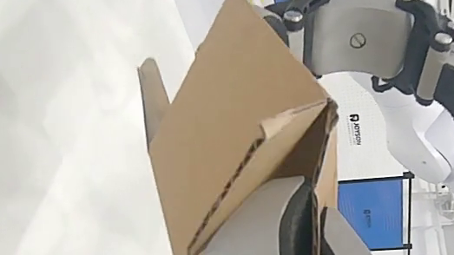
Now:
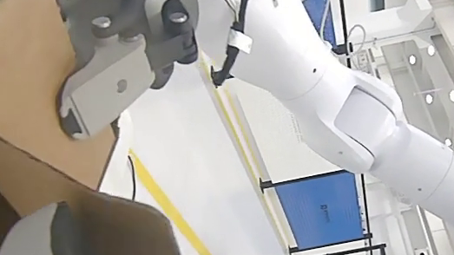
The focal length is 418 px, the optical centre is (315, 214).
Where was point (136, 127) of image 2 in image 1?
hidden
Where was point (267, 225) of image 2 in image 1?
hidden
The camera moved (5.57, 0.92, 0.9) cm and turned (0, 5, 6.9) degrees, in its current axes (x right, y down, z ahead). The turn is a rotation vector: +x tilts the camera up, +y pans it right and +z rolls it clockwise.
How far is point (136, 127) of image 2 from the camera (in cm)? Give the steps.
In image 1: hidden, so can't triangulate
Estimated depth ≈ 198.5 cm
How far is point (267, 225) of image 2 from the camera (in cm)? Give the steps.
In image 1: hidden, so can't triangulate
Estimated depth ≈ 467.1 cm
